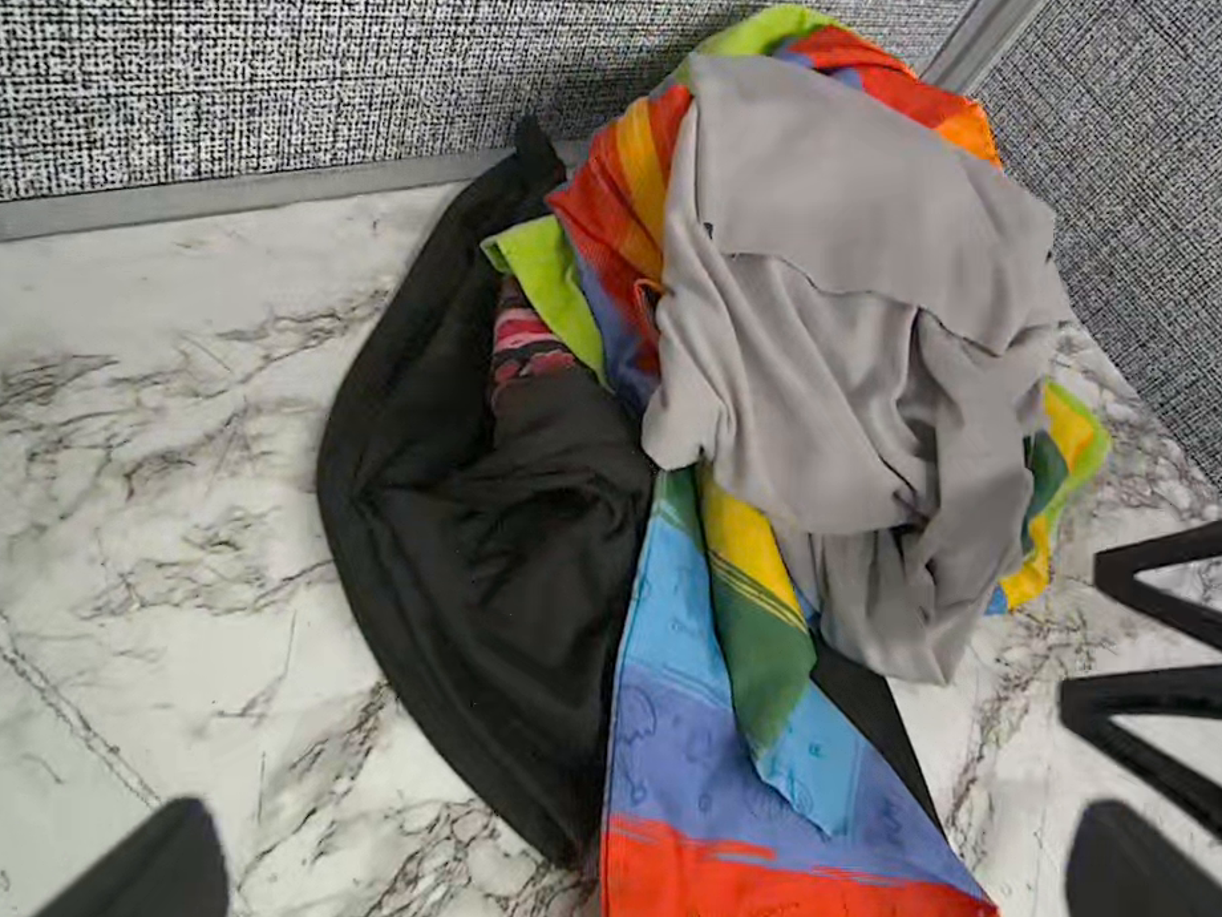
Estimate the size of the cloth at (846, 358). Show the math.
Actual size ≈ 21.1 cm
Opposite edges: (803, 582), (895, 113)
Size in the image = √((895 - 803)² + (582 - 113)²) = 478 px
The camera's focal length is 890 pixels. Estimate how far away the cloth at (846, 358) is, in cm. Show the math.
Depth = focal length · actual size / size in the image = 890 · 21.1 / 478 = 39.3 cm
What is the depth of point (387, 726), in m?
0.335
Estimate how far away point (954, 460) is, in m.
0.355
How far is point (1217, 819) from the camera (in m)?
0.258
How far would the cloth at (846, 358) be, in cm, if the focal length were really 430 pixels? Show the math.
Depth = focal length · actual size / size in the image = 430 · 21.1 / 478 = 19.0 cm
